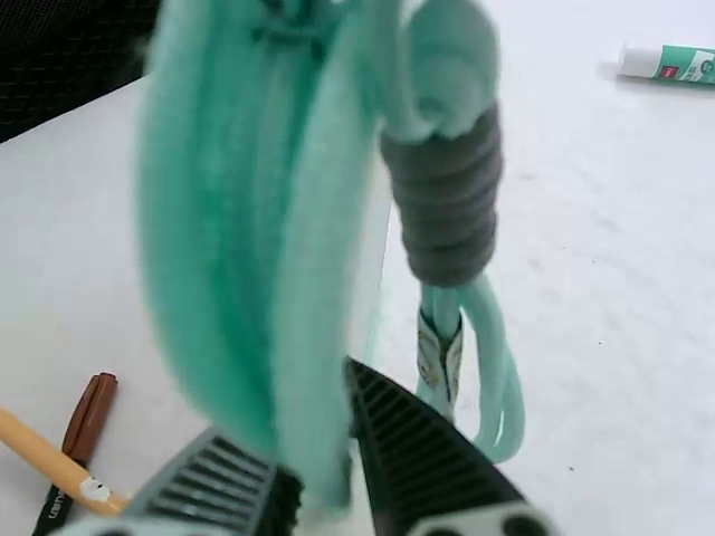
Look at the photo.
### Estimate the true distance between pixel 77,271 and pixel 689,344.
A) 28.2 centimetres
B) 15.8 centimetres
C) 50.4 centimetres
A

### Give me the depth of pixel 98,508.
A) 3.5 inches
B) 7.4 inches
B

